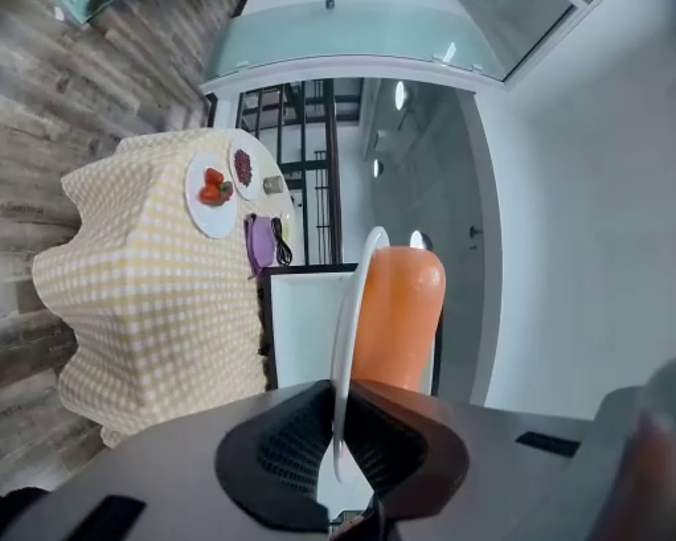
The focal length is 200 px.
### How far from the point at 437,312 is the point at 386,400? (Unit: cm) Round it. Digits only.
6

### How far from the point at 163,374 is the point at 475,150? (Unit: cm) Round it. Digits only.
198

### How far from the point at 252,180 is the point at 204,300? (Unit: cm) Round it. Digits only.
31

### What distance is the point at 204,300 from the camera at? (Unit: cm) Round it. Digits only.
28

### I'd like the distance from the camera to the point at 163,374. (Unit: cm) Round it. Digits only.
18

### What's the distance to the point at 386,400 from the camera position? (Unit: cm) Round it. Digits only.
7

